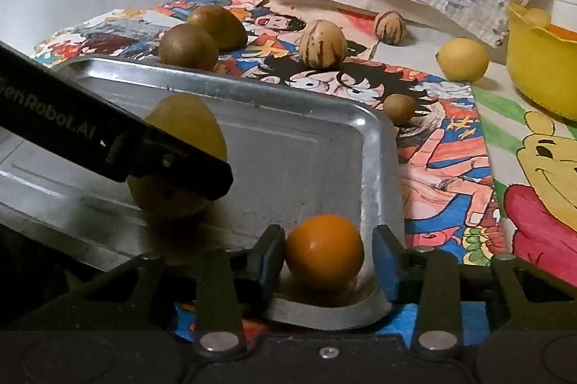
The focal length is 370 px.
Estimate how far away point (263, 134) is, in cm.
26.7
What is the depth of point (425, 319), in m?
0.063
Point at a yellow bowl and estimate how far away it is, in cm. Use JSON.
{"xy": [575, 80], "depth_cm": 34.1}
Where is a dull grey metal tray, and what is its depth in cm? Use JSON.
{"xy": [304, 152], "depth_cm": 25.6}
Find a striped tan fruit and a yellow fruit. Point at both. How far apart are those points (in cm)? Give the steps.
Striped tan fruit: pixel (323, 45), depth ~ 37.9 cm
Yellow fruit: pixel (462, 58), depth ~ 41.1 cm
Offset across the image ~ 16.2 cm
Depth offset = 41.1 - 37.9 = 3.2 cm
Straight-line distance = sqrt(offset across the image**2 + depth offset**2) = sqrt(16.2**2 + 3.2**2) = 16.5 cm
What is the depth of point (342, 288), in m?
0.141
